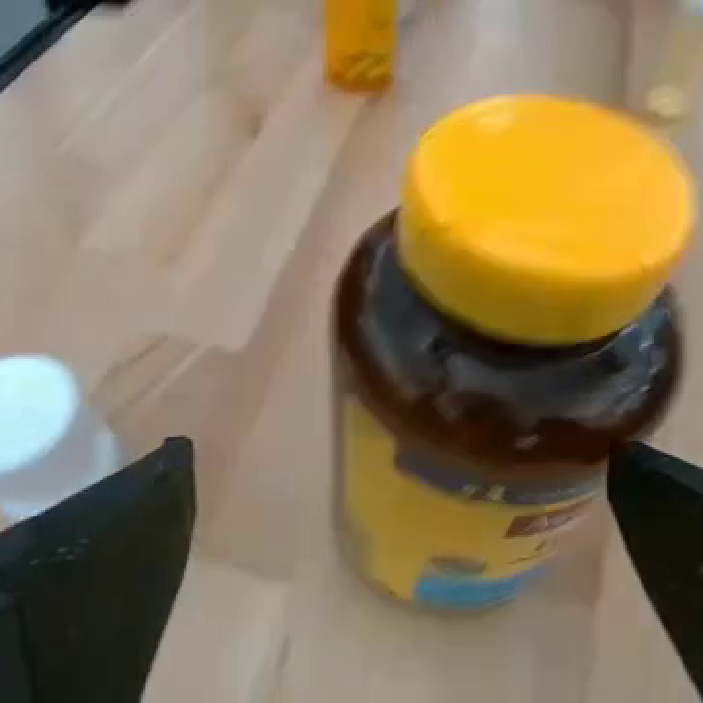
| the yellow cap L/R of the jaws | Right. |
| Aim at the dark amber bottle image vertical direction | Up. |
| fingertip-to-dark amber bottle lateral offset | Right by 15 mm. |
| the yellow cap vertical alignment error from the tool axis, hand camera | Up by 44 mm. |
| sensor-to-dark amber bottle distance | 107 mm. |
